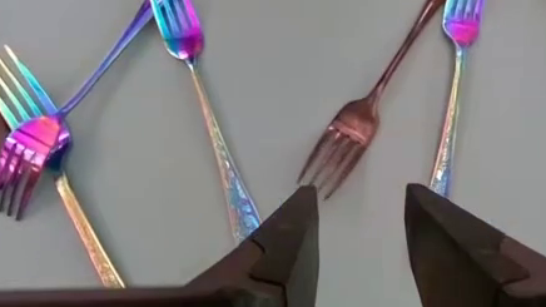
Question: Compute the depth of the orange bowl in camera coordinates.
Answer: I don't see an orange bowl.

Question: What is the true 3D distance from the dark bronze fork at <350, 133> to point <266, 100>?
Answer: roughly 5cm

